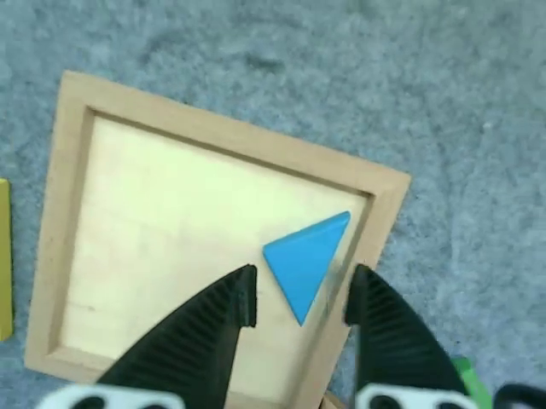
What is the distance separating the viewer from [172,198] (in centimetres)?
15.4

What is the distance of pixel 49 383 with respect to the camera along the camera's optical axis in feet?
0.59

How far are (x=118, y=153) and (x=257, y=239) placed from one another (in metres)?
0.06

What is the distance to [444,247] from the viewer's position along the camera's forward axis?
0.15 metres

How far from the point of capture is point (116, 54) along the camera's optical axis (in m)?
0.15

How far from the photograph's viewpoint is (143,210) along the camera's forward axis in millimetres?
155

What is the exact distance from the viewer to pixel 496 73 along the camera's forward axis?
0.13 m

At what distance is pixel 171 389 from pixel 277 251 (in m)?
0.08

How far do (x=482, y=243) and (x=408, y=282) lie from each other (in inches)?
1.26

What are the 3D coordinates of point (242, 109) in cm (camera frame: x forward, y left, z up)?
(15.0, 1.6, 3.7)

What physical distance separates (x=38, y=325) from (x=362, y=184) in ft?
0.48

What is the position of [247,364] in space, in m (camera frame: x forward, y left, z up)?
(0.166, 0.016, -0.069)

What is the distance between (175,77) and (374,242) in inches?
3.92

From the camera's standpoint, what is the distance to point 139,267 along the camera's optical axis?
0.526 feet

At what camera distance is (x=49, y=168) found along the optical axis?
0.15 m

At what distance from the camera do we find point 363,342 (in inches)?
3.61

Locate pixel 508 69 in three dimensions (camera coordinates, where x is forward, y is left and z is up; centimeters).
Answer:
(13.2, -7.7, 4.7)

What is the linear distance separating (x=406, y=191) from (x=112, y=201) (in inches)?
4.54
